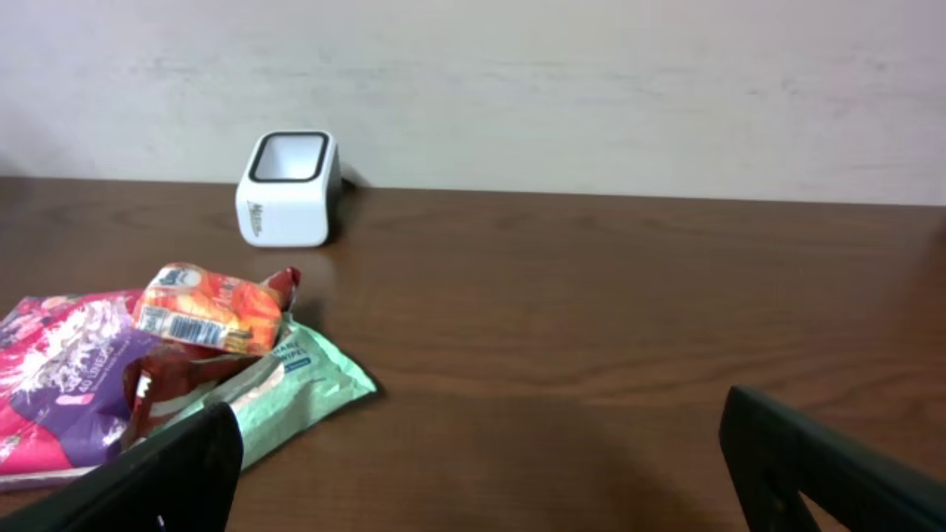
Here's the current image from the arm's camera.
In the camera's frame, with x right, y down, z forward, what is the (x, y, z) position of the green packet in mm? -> -95, 68, 275
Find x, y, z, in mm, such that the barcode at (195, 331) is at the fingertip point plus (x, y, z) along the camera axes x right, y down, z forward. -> -148, 2, 163
